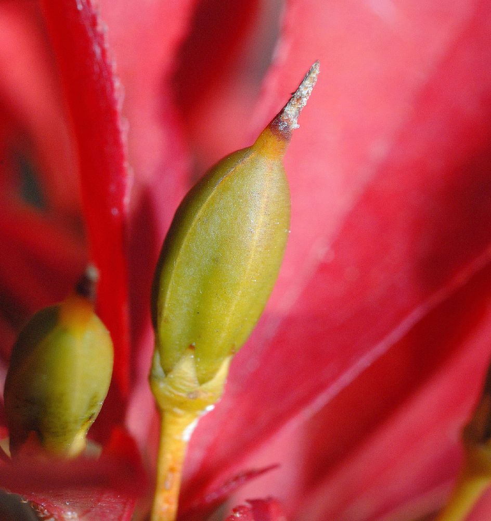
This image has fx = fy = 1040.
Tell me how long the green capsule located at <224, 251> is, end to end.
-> 1.5 cm
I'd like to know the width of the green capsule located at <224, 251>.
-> 0.5 cm
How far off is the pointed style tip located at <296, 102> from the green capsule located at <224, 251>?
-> 0.7 cm
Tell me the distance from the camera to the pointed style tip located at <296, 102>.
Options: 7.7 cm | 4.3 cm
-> 4.3 cm
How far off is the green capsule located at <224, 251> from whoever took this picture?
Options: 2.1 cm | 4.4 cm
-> 4.4 cm
